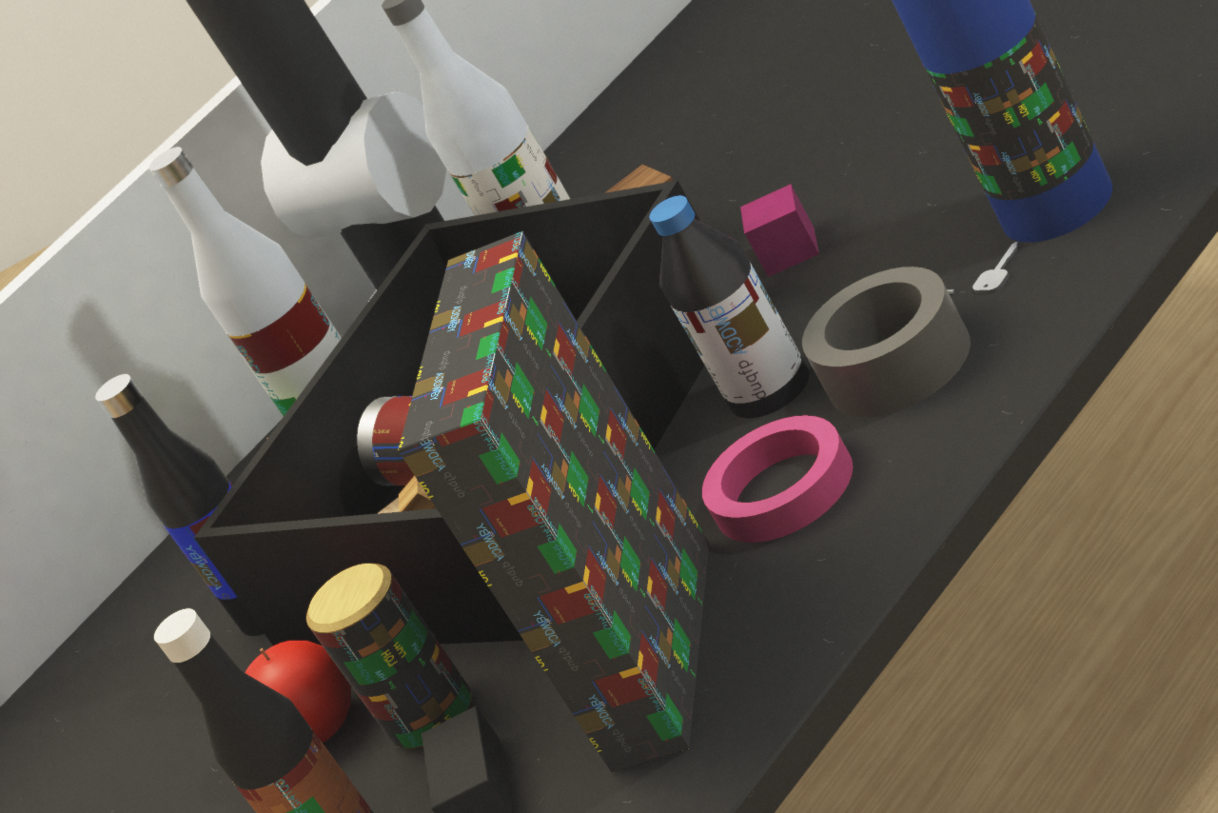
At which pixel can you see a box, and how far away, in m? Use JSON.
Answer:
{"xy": [560, 502], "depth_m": 1.598}

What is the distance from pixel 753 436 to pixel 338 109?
51.2 centimetres

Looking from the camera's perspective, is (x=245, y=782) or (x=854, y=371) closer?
(x=245, y=782)

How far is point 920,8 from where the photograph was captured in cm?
183.6

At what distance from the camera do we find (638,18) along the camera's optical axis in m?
2.562

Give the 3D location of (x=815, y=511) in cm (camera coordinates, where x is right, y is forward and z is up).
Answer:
(14.2, 178.9, -7.2)

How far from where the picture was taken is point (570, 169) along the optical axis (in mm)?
2417

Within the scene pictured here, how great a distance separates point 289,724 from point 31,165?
3243 mm

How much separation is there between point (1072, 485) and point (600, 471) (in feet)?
3.959

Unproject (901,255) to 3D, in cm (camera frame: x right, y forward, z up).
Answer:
(22.6, 201.4, 11.7)

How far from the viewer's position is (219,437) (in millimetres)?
2268

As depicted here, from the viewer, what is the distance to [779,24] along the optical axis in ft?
8.039

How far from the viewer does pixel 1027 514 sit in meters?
2.774

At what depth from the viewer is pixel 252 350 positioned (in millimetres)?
2107

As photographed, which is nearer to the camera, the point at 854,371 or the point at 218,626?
the point at 854,371

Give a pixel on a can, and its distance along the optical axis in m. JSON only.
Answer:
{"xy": [387, 653], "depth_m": 1.754}

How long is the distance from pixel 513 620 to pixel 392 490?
0.504 metres

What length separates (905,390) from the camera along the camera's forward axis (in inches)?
72.39

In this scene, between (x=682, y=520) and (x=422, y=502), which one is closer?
(x=682, y=520)
